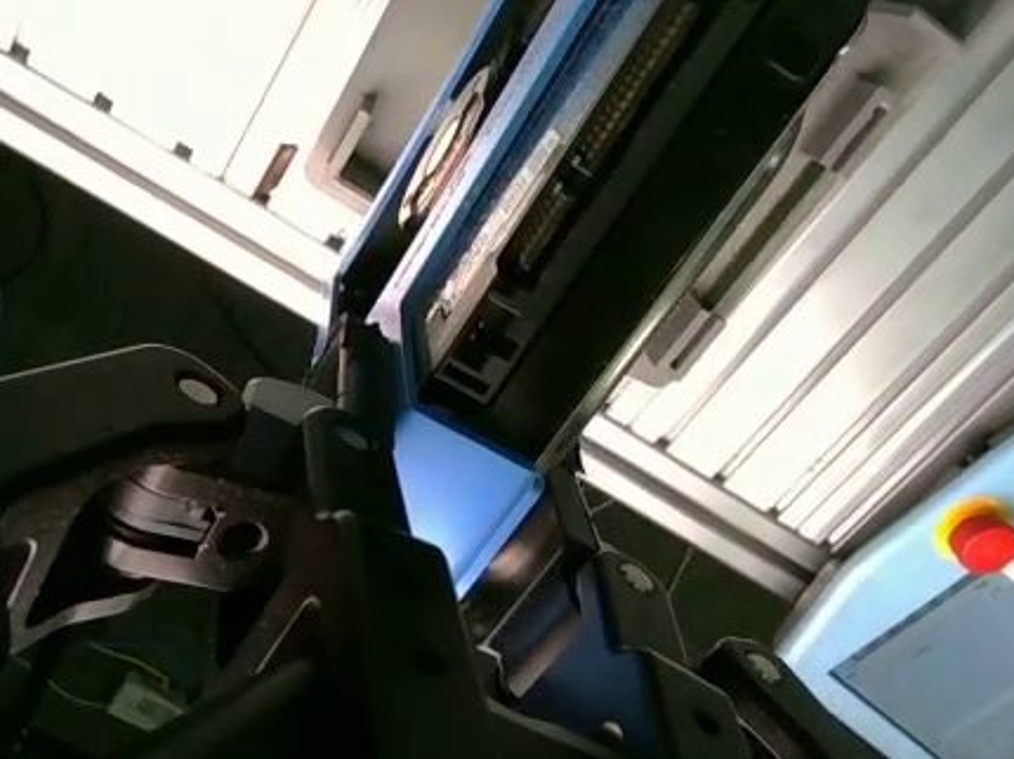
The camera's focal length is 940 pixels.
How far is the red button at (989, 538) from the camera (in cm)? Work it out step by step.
True size ≈ 2.8 cm
Edges: (963, 565), (1007, 521)
Size in pixels = √((1007 - 963)² + (565 - 521)²) = 62 px
Distance from the camera = focal length × true size / size in pixels = 940 × 2.8 / 62 = 42.5 cm
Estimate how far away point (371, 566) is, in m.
0.091
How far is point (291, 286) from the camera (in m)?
0.451
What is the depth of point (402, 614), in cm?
8.7
